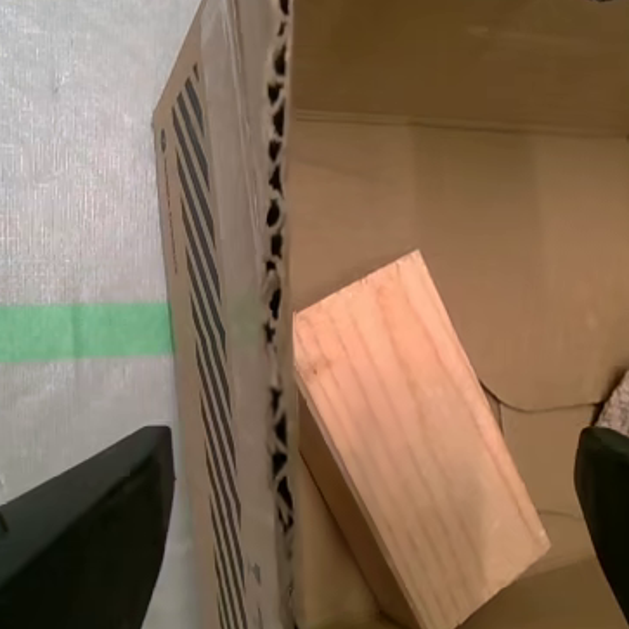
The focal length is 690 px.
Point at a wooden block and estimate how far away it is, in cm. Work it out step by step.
Pixel: (402, 442)
Edges: (322, 493), (491, 415)
Size in the image = sqrt((491 - 322)**2 + (493 - 415)**2) = 186 px
True size ~ 6.1 cm
Distance = focal length * true size / size in the image = 690 * 6.1 / 186 = 22.6 cm
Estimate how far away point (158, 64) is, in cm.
23.3
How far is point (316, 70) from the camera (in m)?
0.216
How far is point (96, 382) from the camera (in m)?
0.219
